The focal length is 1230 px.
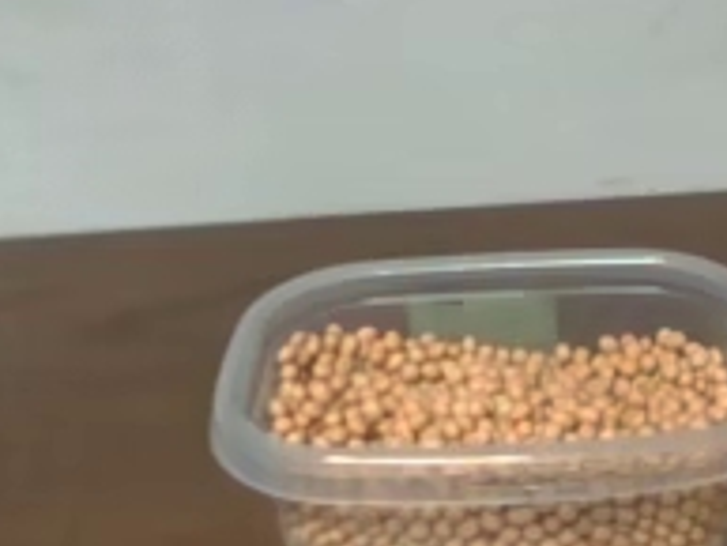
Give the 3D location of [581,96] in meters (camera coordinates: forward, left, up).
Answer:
(0.596, -0.108, 0.085)

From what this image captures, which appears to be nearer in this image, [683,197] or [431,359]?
[431,359]

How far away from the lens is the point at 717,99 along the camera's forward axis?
0.595 metres

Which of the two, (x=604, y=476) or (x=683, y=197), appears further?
(x=683, y=197)

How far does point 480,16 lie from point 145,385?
9.19 inches

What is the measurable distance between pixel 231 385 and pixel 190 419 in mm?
128

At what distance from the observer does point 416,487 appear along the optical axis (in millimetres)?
301

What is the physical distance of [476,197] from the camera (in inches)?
24.40

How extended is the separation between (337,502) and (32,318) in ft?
0.938

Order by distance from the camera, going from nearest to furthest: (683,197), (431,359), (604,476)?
(604,476)
(431,359)
(683,197)

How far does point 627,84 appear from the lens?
59.2 cm

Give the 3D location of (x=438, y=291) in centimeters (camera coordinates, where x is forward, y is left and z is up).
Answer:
(39.4, -2.5, -0.7)

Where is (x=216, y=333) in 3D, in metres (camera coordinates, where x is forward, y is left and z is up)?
(0.526, 0.060, -0.026)

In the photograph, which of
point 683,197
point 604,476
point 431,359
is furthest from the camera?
point 683,197

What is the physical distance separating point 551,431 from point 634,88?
0.304 meters

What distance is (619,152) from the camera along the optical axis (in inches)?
23.93

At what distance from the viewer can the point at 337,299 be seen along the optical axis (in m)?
0.393

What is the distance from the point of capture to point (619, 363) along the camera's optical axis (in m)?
0.374

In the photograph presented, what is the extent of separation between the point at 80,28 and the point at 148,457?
235 mm

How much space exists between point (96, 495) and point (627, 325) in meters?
0.190

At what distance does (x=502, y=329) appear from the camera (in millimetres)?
392

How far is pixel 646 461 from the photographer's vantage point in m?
0.295
